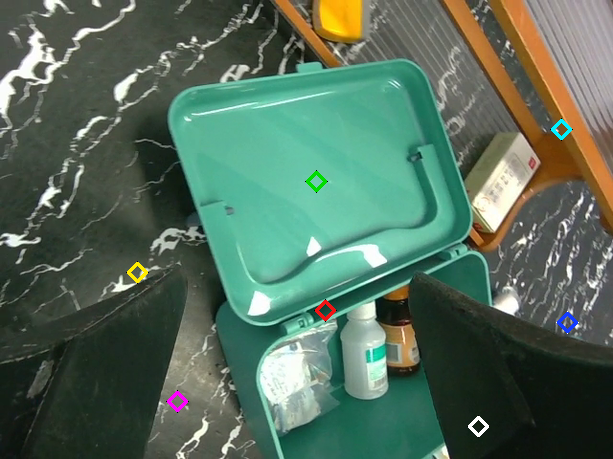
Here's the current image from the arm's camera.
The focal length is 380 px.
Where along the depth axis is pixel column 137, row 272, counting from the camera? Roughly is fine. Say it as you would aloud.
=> twelve inches
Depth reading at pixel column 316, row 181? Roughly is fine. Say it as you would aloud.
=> eleven inches
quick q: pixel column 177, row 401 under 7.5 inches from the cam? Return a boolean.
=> false
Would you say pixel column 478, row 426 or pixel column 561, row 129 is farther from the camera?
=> pixel column 561, row 129
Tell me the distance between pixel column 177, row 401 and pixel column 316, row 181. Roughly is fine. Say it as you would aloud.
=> nine inches
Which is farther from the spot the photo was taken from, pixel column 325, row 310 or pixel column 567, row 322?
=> pixel column 567, row 322
